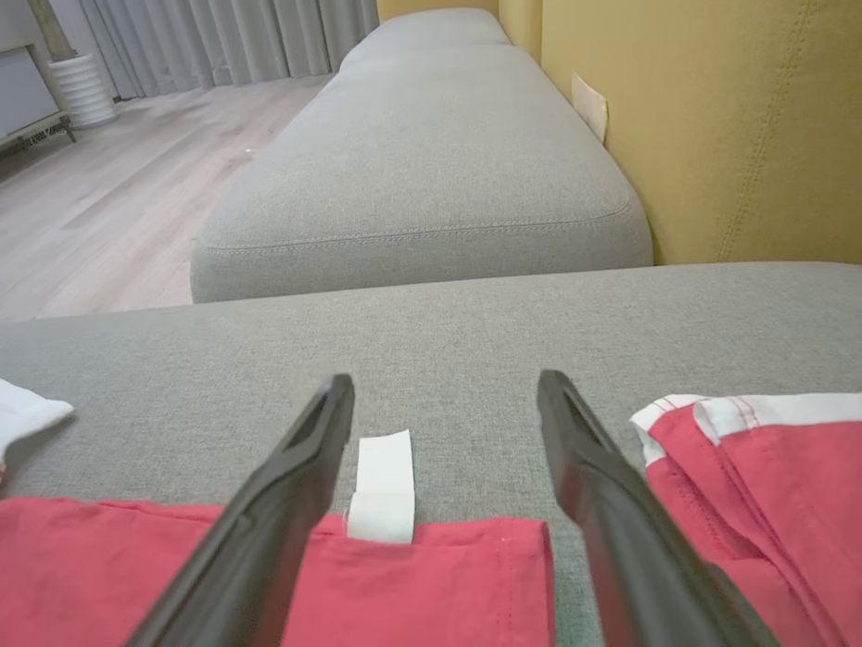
### What's the z-distance of the white tag from the camera in mm? Roughly is fine.
202 millimetres

### What does the white tag measure across in mm? Roughly is fine.
26 millimetres

